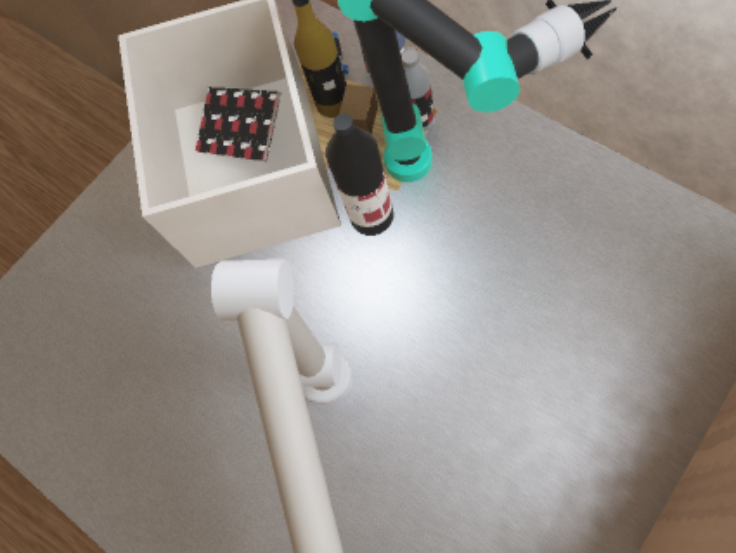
Tell me if the book near (238, 122) is farther away than the bottle near (359, 177). Return JSON. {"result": true}
Tell me if the surface at (362, 200) is farther away than the box near (361, 106). Return JSON. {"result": false}
Tell me if the surface at (733, 16) is farther away than the surface at (220, 182). Return JSON. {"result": false}
Tell me if the surface at (134, 84) is farther away than the surface at (368, 26). Return JSON. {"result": true}
Tell me if the surface at (187, 534) is farther away than the surface at (290, 162). Return JSON. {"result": false}
